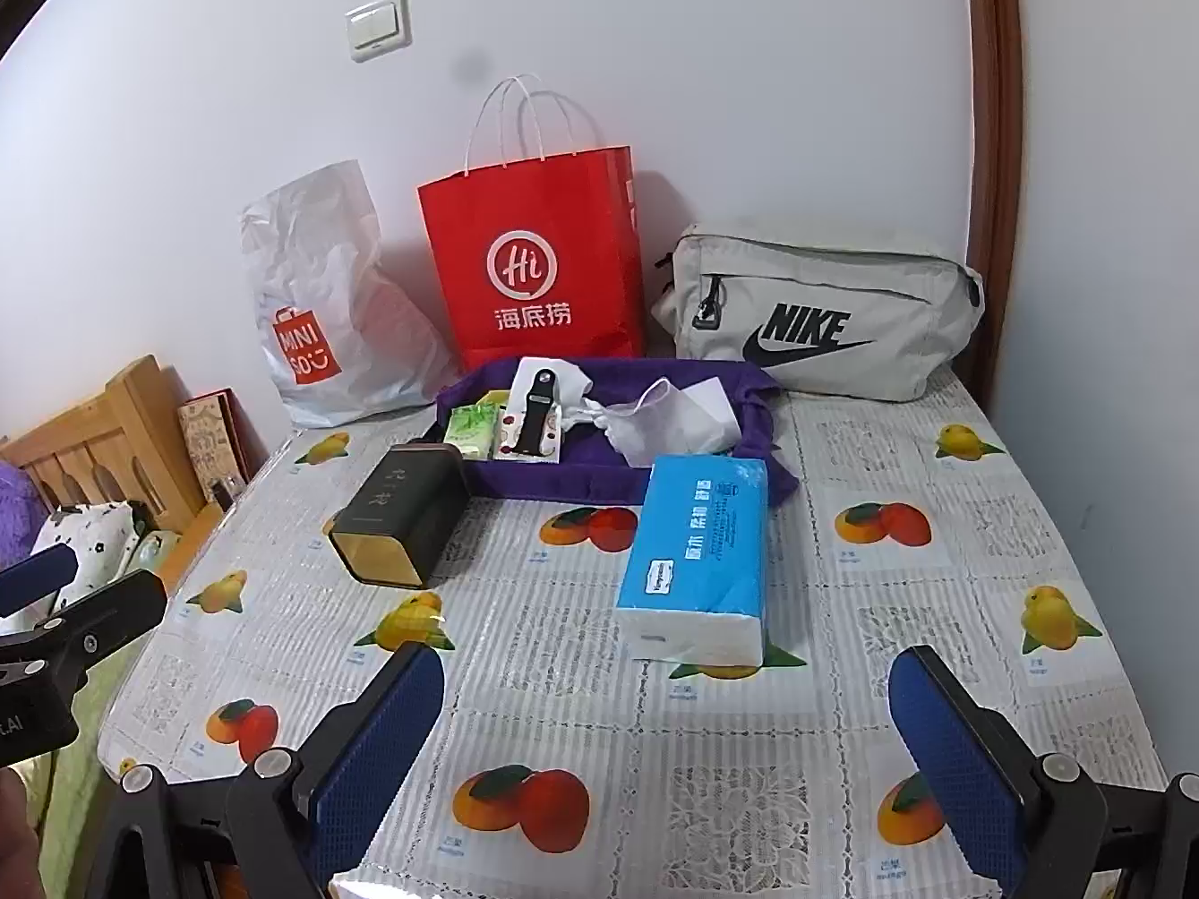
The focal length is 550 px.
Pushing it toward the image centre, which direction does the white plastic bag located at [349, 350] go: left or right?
right
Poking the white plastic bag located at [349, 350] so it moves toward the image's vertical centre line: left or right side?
left
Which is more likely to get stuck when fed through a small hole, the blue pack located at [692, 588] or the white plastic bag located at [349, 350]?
the white plastic bag
